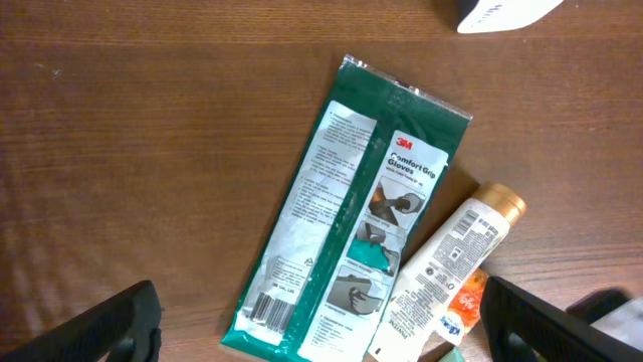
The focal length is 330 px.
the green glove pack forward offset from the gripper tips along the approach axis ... 20.5 cm
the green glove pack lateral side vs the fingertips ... Right
